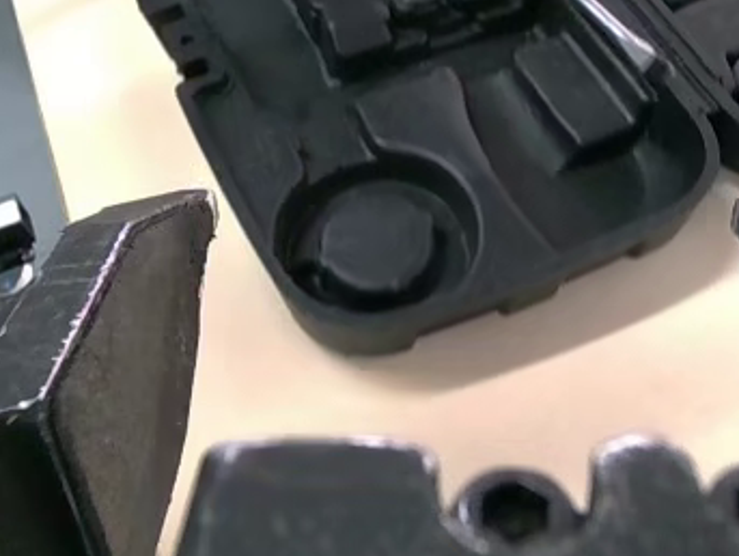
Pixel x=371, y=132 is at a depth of 26.3 cm.
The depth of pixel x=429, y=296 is 24.2 cm.
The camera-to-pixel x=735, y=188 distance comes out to 27.1 cm.
